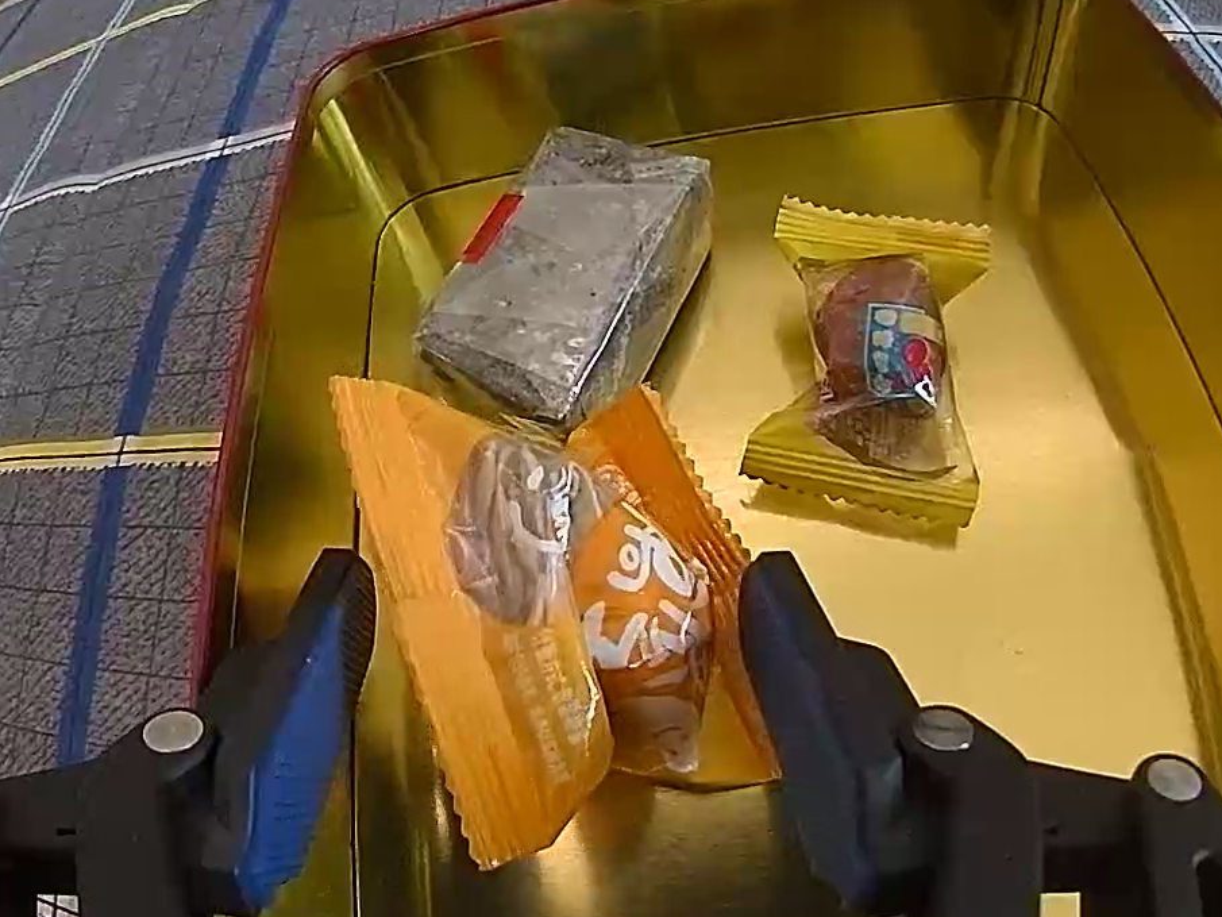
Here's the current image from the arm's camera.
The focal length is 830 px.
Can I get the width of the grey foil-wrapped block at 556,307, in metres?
0.040

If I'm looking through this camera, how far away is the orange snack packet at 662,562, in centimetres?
11.1

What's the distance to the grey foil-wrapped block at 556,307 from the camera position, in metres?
0.144

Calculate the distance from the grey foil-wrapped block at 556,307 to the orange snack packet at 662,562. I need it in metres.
0.051

